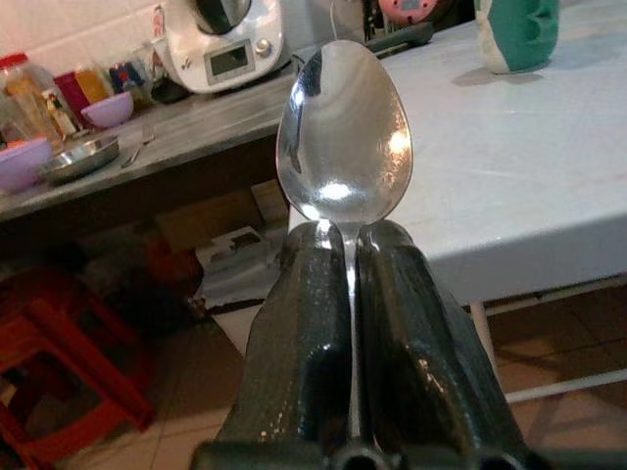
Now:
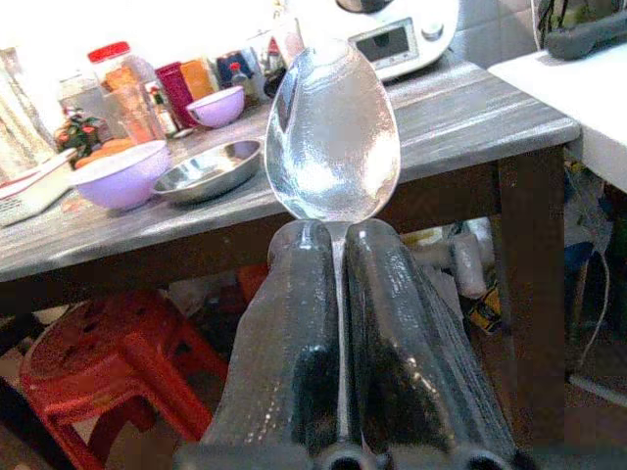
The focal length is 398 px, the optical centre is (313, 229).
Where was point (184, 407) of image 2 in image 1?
[89, 361]
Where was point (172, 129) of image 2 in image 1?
[73, 130]
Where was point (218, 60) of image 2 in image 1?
[110, 70]
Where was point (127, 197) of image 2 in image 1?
[15, 180]
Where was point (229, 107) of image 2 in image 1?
[119, 110]
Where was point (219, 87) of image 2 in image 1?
[114, 93]
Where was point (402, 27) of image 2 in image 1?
[243, 47]
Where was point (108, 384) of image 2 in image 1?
[16, 343]
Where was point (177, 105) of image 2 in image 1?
[75, 109]
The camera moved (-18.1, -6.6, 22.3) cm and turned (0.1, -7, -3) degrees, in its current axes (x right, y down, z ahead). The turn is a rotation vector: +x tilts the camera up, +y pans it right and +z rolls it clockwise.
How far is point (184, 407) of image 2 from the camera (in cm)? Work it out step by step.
In image 1: (89, 361)
Lens distortion: small
Without the rotation = (89, 361) rotated by (-0.1, 7, 3) degrees = (143, 344)
Shift in y = 344 - 407 = -63 px
Pixels from centre = 344 - 229 = 115 px
Depth = (focal length × move down - pixels from centre × move ahead) / shift = (398 × (-6.6) - 115 × 22.3) / (-63) = (-2626.8 - 2564.5) / (-63) = -5191.3 / (-63) = 82.4 cm
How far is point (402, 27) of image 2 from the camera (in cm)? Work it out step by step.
In image 1: (243, 47)
Lens distortion: small
Without the rotation = (243, 47) rotated by (-0.1, 7, 3) degrees = (302, 48)
Shift in x = 302 - 402 = -100 px
Pixels from centre = 302 - 313 = -11 px
Depth = (focal length × move right - pixels from centre × move ahead) / shift = (398 × (-18.1) - (-11) × 22.3) / (-100) = (-7203.8 - (-245.3)) / (-100) = -6958.5 / (-100) = 69.6 cm
